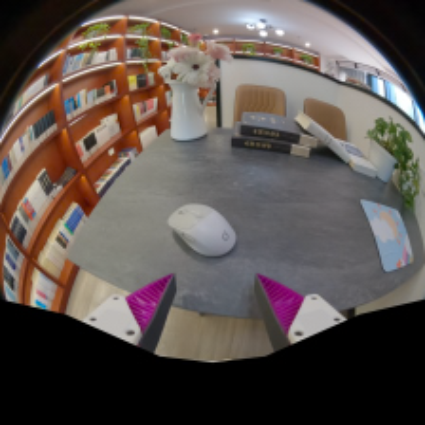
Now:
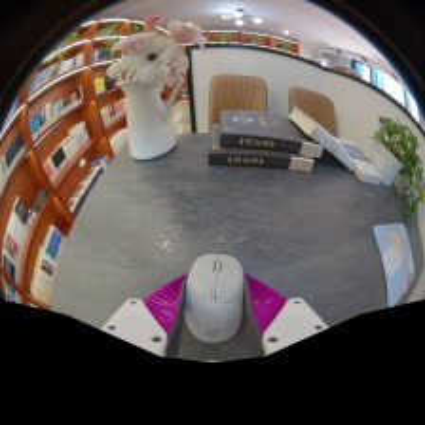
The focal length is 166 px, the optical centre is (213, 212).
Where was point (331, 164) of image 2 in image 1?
[328, 156]
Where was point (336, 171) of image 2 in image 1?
[333, 162]
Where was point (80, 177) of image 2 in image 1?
[108, 165]
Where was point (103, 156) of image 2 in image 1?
[131, 149]
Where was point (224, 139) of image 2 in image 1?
[243, 128]
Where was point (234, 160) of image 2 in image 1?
[249, 144]
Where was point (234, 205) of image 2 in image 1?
[246, 168]
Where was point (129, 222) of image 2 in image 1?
[171, 173]
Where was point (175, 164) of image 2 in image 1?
[206, 144]
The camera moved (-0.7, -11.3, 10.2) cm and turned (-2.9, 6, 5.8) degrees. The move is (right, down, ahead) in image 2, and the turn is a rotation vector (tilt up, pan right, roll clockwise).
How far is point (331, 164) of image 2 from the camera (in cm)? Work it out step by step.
In image 1: (328, 156)
Lens distortion: too large to triangulate
Estimated depth ≈ 35.5 cm
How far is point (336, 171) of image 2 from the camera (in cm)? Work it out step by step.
In image 1: (333, 162)
Lens distortion: too large to triangulate
Estimated depth ≈ 33.3 cm
